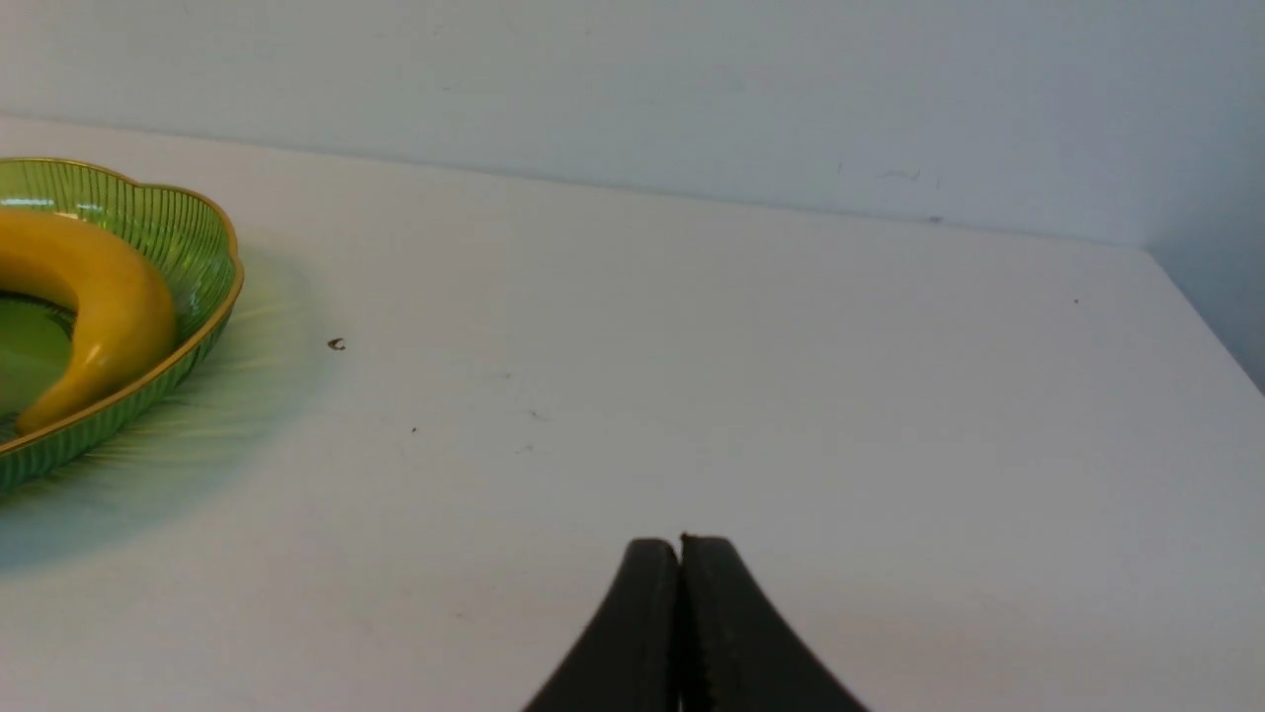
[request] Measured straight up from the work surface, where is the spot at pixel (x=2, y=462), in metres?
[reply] ~0.033 metres
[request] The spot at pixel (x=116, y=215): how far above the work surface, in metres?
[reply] ~0.024 metres
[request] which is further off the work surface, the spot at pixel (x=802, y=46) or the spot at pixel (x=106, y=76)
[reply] the spot at pixel (x=802, y=46)
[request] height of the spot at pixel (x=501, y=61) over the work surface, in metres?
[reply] ~0.067 metres
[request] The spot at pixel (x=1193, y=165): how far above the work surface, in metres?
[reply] ~0.058 metres
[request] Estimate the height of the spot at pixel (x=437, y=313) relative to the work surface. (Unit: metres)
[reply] ~0.000 metres
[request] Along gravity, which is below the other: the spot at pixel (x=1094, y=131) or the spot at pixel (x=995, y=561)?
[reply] the spot at pixel (x=995, y=561)
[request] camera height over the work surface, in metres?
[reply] ~0.248 metres
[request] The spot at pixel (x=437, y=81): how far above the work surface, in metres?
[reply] ~0.050 metres
